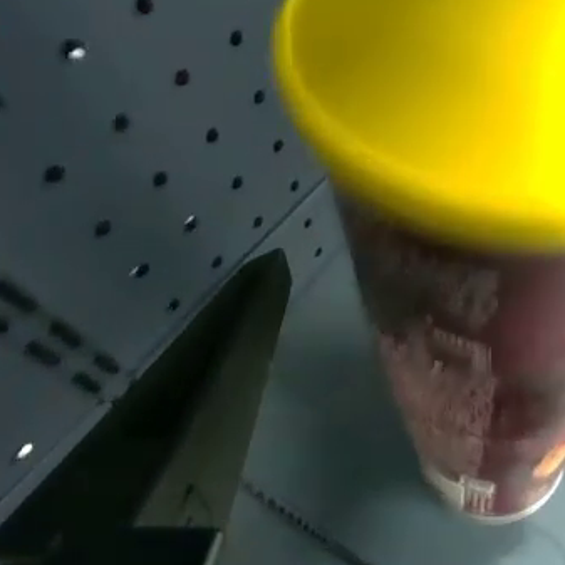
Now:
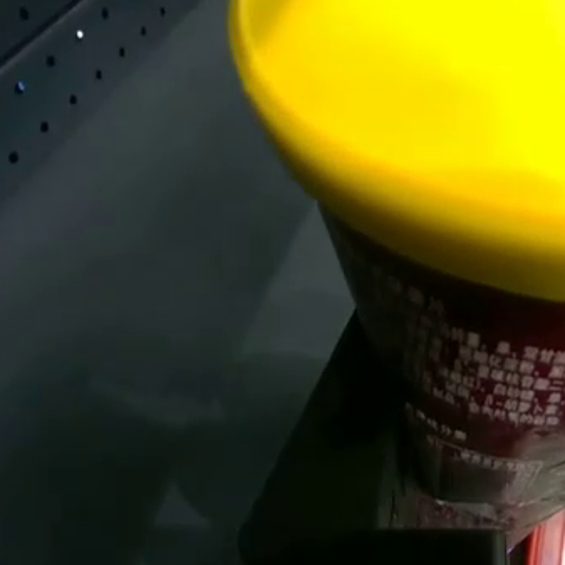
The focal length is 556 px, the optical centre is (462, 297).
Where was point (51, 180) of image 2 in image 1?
hidden
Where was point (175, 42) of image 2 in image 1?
hidden
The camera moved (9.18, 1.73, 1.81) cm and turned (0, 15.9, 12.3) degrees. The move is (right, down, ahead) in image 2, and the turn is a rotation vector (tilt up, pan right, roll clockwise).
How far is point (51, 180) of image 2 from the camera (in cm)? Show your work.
In image 1: hidden, so can't triangulate
Estimated depth ≈ 30.1 cm
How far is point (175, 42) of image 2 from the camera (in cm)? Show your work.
In image 1: hidden, so can't triangulate
Estimated depth ≈ 37.7 cm
